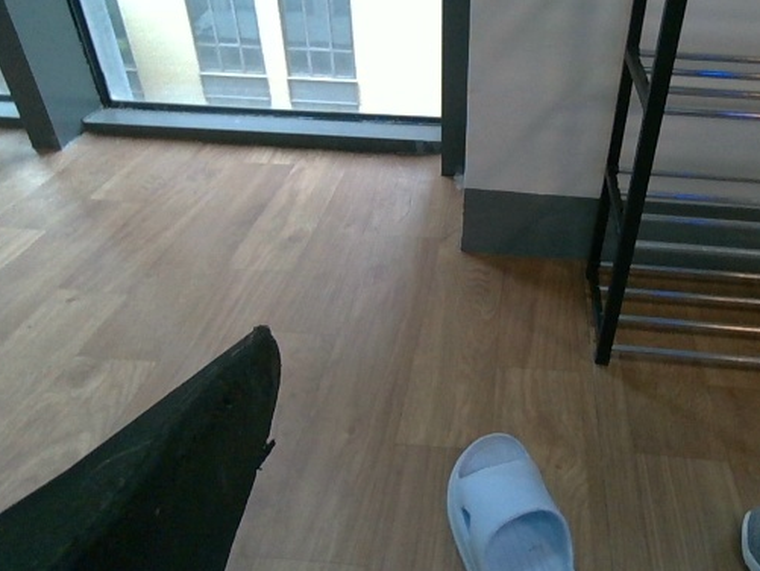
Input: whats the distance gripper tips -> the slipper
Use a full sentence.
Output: The separation between the fingertips and the slipper measures 0.05 meters.
